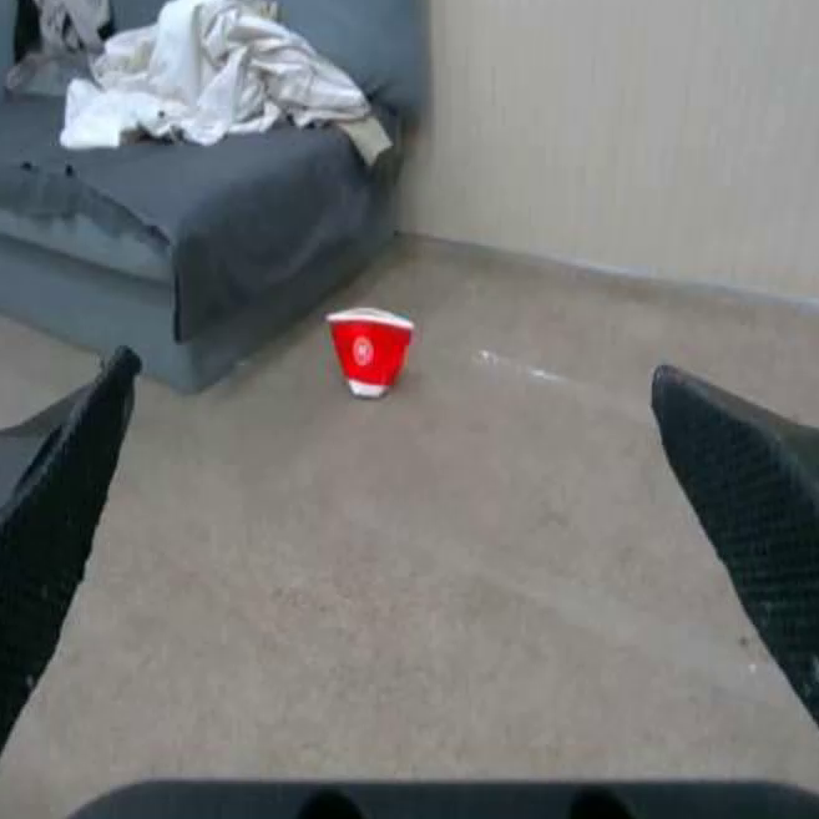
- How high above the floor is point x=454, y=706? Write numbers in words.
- Zero inches
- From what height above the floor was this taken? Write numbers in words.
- Twenty-one inches
